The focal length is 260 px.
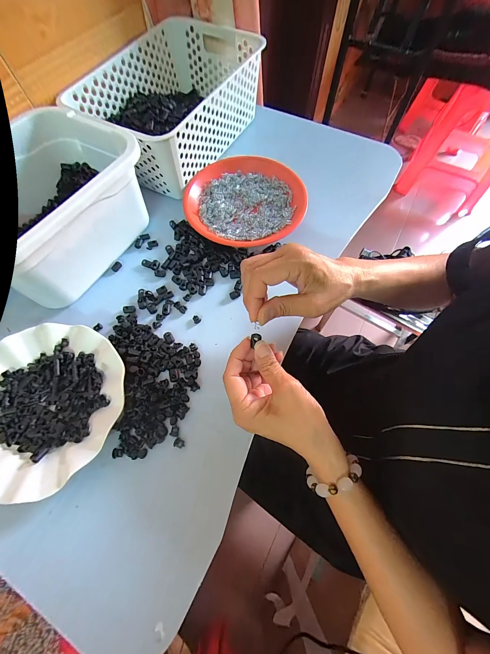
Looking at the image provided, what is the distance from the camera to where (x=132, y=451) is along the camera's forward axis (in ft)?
0.911

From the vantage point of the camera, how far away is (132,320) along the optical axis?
34.5cm

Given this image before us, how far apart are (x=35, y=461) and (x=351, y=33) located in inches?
63.90

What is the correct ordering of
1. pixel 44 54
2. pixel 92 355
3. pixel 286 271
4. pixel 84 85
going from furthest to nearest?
pixel 84 85 → pixel 44 54 → pixel 92 355 → pixel 286 271

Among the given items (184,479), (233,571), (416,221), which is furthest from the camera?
(416,221)

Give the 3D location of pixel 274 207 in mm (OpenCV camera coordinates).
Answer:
(49, -197, 425)

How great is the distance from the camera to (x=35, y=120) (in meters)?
0.356

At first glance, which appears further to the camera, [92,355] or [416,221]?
[416,221]

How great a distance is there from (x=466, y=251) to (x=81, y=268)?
47.9 centimetres

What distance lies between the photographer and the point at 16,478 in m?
0.257

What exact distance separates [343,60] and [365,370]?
144.2 cm

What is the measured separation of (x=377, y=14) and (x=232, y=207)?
1.287 meters

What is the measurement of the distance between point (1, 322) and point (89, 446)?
0.728ft

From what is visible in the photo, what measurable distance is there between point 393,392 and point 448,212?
4.474 feet

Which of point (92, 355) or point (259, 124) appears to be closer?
point (92, 355)

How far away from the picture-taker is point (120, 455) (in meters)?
0.277

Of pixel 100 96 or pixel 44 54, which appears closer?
pixel 44 54

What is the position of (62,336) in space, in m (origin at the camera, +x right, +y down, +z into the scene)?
(-0.229, 0.012, 0.323)

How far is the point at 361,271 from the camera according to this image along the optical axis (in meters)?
0.282

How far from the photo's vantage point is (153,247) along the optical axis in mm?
405

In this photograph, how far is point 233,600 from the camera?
27.79 inches

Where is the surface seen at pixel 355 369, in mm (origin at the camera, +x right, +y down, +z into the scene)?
(193, 74, 446)

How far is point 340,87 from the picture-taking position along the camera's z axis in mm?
1396
